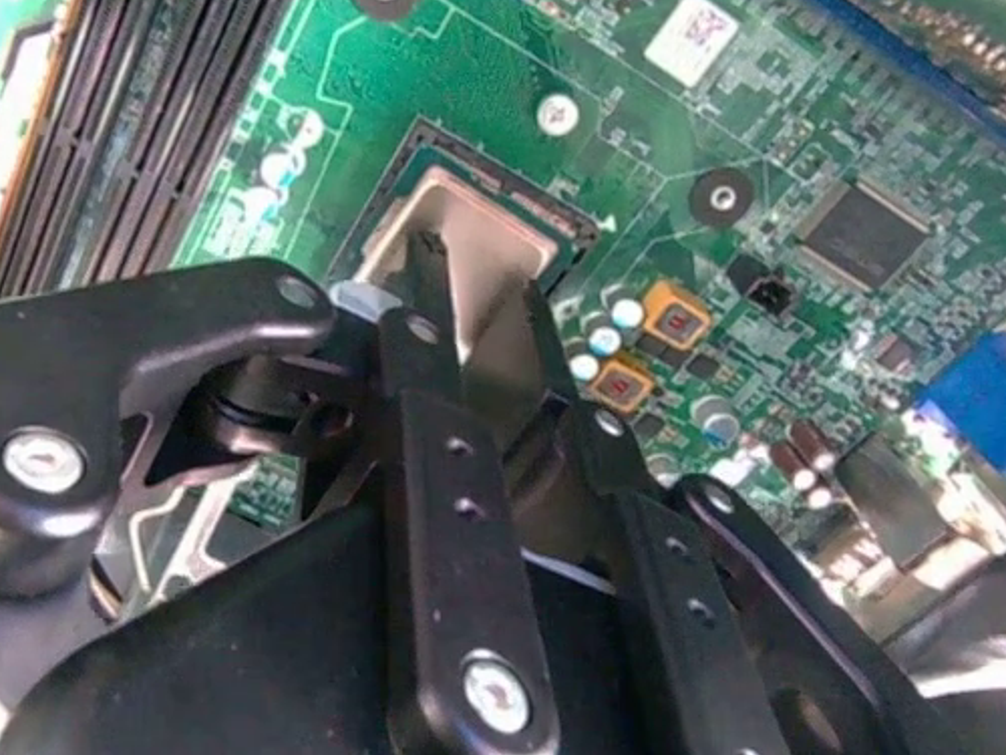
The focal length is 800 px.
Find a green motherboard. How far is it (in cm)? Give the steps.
Location: (723, 188)
Edge pixels: (285, 21), (990, 327)
Span in pixels = sqrt((990 - 285)^2 + (327 - 21)^2) = 769 px
Real span: about 15.7 cm
Distance from the camera = focal length * real span / span in pixels = 800 * 15.7 / 769 = 16.3 cm
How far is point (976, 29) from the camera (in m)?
0.096
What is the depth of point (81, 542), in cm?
6.6
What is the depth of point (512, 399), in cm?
13.7
